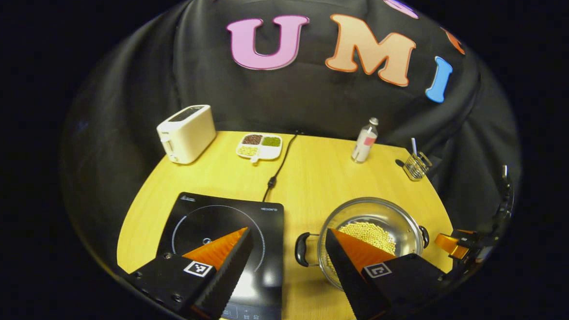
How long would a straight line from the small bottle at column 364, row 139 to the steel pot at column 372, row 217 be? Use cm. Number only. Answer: 28.6
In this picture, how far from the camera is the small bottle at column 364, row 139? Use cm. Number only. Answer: 46.4
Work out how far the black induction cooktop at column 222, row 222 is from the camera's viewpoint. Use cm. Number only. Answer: 27.6
